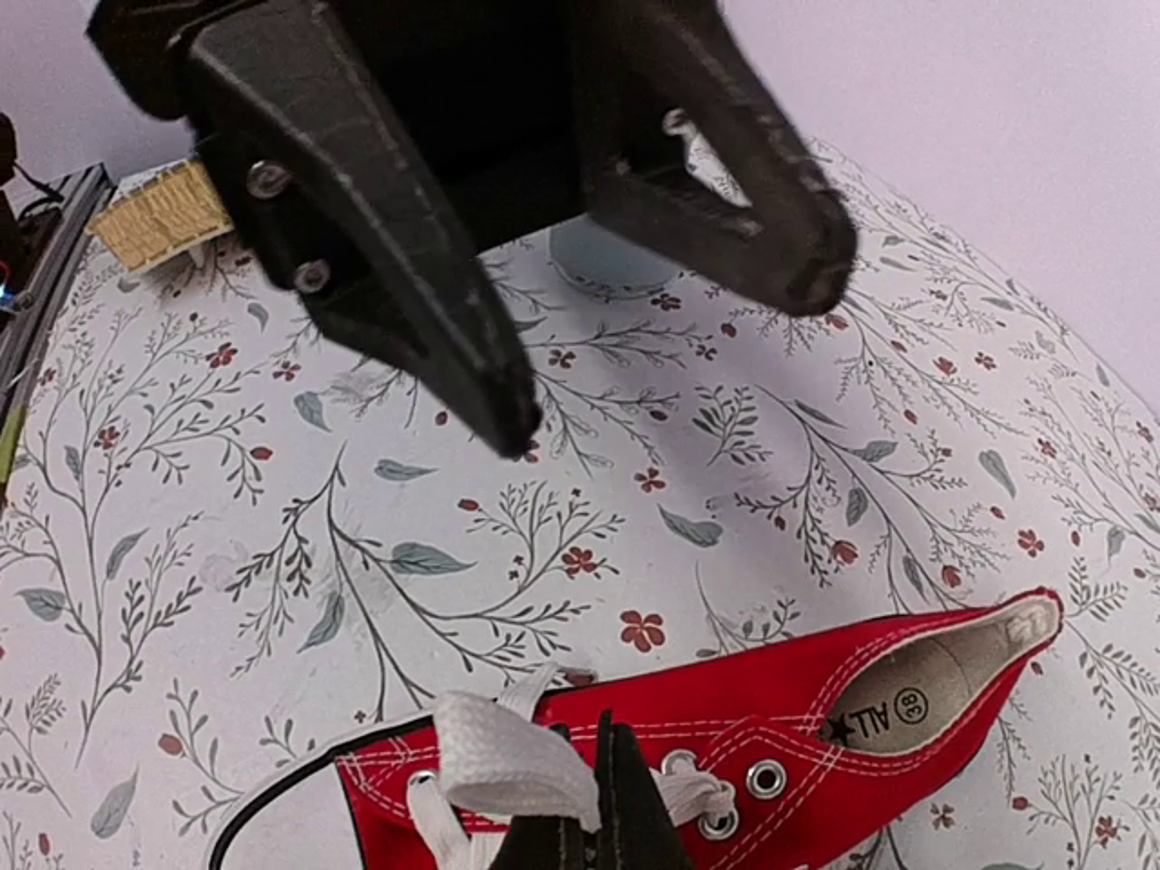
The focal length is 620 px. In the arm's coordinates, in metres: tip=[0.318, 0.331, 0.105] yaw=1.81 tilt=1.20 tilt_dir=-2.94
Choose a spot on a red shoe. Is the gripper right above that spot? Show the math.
Red shoe: at (860, 716)
Where the gripper would land: (565, 819)
Error right in the image ≈ 0.094 m
Error up in the image ≈ 0.023 m
Image right, in the arm's axes = (cos(yaw), sin(yaw)) = (cos(1.81), sin(1.81)) = (-0.237, 0.972)
Image up, in the arm's axes = (-sin(yaw), cos(yaw)) = (-0.972, -0.237)
Move = error right × image right + error up × image up = 0.094 × (-0.237, 0.972) + 0.023 × (-0.972, -0.237) = (-0.045, 0.086) m
Target = tip + move = (0.318, 0.331) + (-0.045, 0.086) = (0.273, 0.417) m
Length of the move = √((-0.045)² + 0.086²) = 0.097 m
Lined up (within 0.02 m)? 0.097 ≥ 0.02, so no
